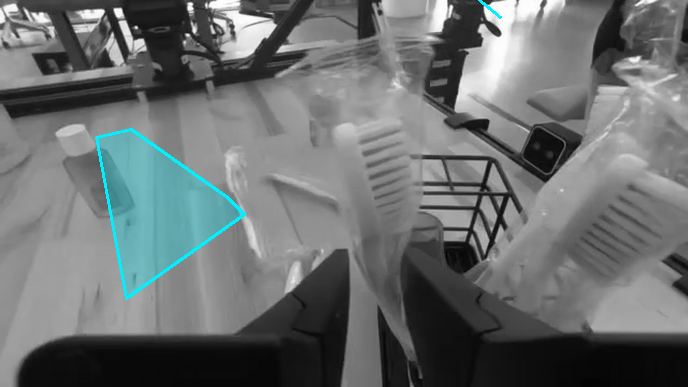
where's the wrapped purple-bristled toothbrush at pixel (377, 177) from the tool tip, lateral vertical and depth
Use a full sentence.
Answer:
To touch the wrapped purple-bristled toothbrush at pixel (377, 177), the robot must shift its gripper 0.00 metres left, 0.03 metres up and 0.00 metres back.
